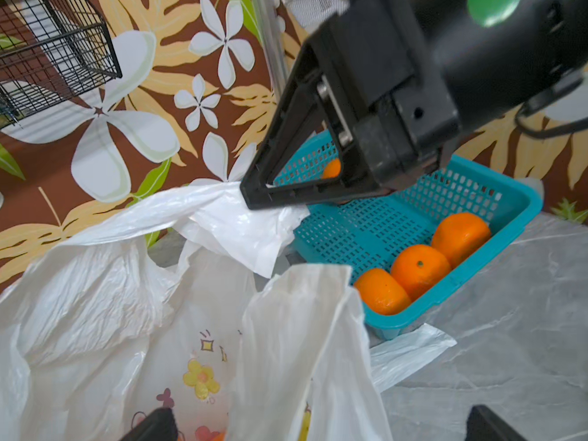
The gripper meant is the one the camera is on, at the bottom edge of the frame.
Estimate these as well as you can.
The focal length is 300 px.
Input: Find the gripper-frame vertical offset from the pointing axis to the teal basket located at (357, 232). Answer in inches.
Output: It's 4.2 in down in the gripper's frame.
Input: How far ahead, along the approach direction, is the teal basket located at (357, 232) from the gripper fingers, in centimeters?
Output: 40.4 cm forward.
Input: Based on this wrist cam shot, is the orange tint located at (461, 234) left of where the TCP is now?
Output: nope
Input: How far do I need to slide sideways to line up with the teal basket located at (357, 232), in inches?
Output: About 2.6 in right, I think.
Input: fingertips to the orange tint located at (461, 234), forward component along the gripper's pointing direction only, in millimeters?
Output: About 286 mm.
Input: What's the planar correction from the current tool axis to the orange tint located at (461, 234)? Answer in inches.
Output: You'd move 7.1 in right and 2.3 in down.
